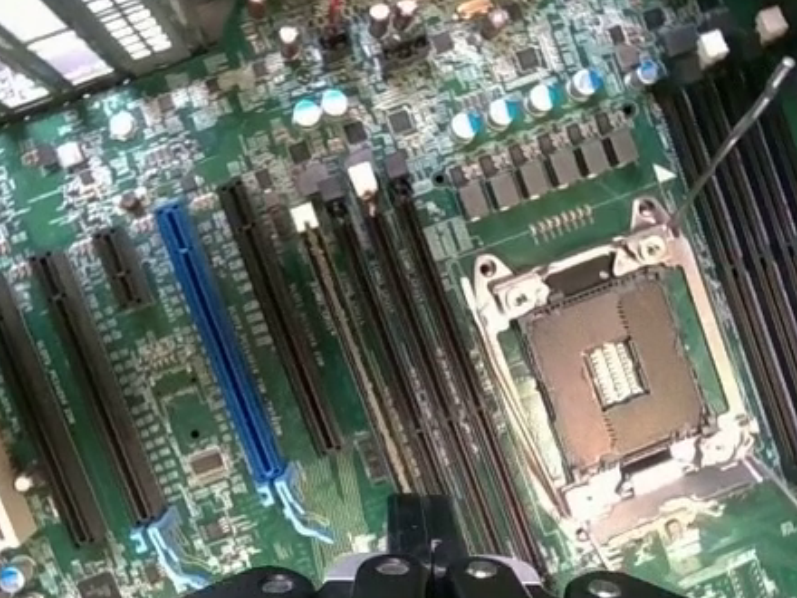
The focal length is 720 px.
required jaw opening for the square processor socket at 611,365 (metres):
0.048
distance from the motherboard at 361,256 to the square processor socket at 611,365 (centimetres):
9.0
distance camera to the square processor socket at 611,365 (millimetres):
235
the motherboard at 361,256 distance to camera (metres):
0.225
